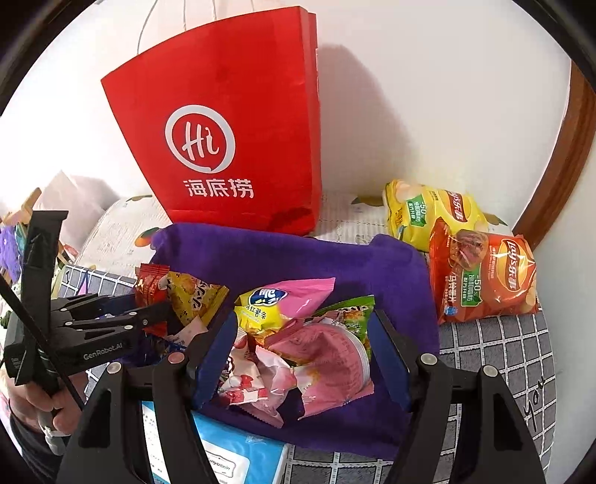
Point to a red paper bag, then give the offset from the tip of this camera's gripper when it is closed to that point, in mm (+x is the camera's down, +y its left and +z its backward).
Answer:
(231, 149), offset (-138, 70, -71)

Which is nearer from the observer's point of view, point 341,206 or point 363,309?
point 363,309

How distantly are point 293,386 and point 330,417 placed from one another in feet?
0.180

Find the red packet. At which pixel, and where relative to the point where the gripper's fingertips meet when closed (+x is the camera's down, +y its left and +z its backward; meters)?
(149, 287), offset (-0.003, 0.153, -0.061)

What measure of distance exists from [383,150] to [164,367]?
354 mm

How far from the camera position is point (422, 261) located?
22.6cm

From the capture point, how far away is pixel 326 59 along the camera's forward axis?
8.22 inches

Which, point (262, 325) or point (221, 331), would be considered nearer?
point (221, 331)

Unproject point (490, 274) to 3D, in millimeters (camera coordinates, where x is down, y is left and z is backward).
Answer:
(24, -216, -197)

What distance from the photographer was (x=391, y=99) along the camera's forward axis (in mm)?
240

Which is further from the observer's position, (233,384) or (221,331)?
(233,384)

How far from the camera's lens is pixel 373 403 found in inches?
6.90

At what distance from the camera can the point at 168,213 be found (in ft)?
0.987

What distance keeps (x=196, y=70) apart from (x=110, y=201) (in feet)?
1.734

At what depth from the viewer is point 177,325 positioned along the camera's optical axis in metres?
0.217

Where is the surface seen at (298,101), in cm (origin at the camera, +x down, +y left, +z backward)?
(-12.6, 0.3, -16.0)

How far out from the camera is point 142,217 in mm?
368

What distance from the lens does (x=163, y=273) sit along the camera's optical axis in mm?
202

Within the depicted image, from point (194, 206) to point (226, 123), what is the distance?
140mm

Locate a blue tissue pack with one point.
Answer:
[224, 454]
